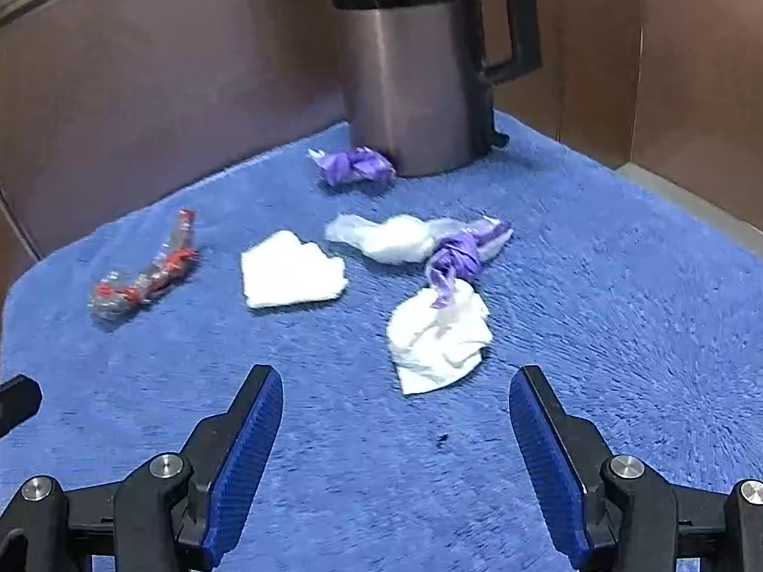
Between the blue fluffy mat seen at column 613, row 346 and the folded white tissue seen at column 292, row 278, the one closer to the camera is the blue fluffy mat.
Between the metal kettle seen at column 424, row 44 and the crumpled white tissue seen at column 439, row 338, the one closer to the camera is the crumpled white tissue.
The real-world width of the folded white tissue seen at column 292, row 278 is close to 7.8 centimetres.
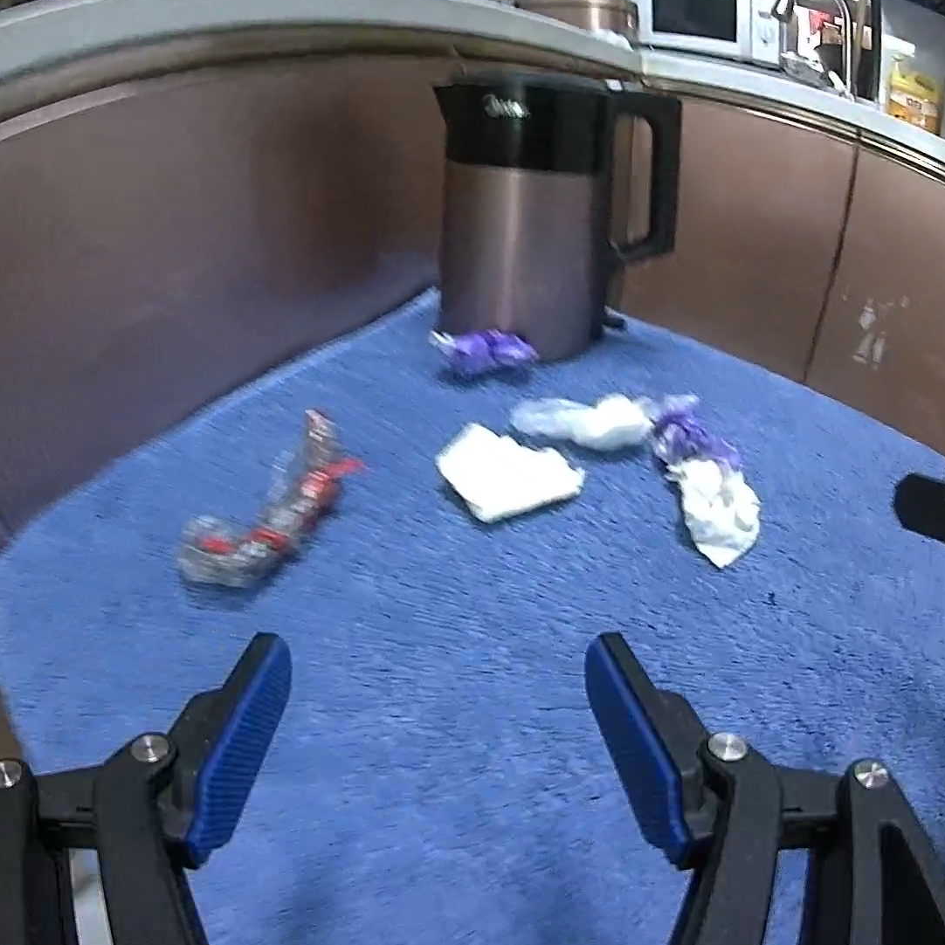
Between the metal kettle seen at column 534, row 217 and the crumpled white tissue seen at column 718, row 505, the one closer to the camera is the crumpled white tissue.
Between the blue fluffy mat seen at column 447, row 741 and the folded white tissue seen at column 508, row 483, the one closer to the camera is the blue fluffy mat.
